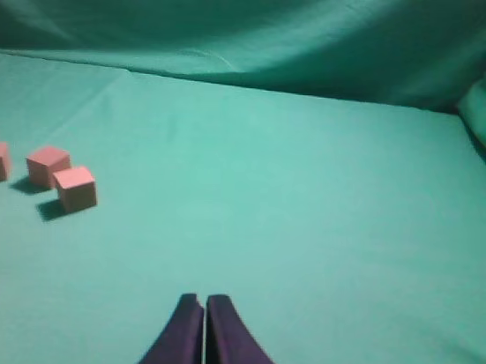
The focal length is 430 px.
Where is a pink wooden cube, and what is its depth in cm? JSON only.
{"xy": [48, 160], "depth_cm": 42.9}
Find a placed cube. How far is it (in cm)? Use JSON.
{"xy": [75, 182], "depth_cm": 39.7}
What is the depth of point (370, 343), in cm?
30.3
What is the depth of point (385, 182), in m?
0.478
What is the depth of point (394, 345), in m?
0.304
